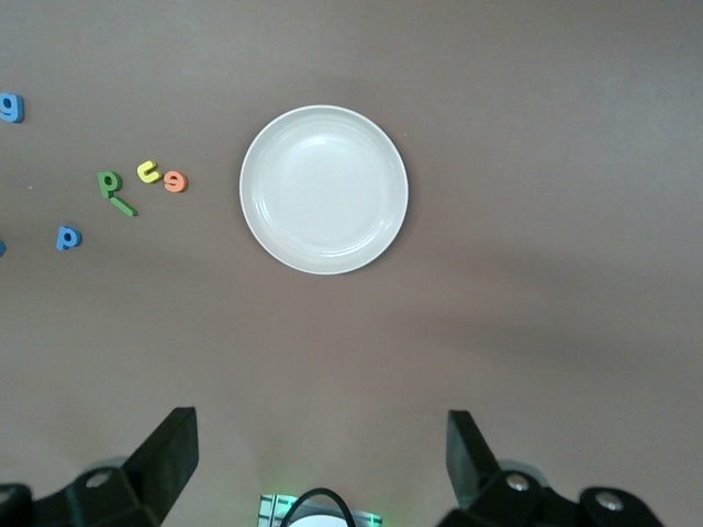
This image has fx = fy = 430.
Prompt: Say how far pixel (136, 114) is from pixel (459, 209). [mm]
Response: Around 406mm, point to point.

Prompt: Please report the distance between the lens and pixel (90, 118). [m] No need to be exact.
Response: Roughly 0.51m.

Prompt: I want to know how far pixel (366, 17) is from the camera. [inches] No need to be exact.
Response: It's roughly 18in from the lens.

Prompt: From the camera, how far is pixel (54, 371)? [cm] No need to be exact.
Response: It's 63cm away.

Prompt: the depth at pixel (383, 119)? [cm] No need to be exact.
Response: Approximately 49cm.

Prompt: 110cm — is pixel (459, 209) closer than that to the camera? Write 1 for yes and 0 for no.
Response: 1

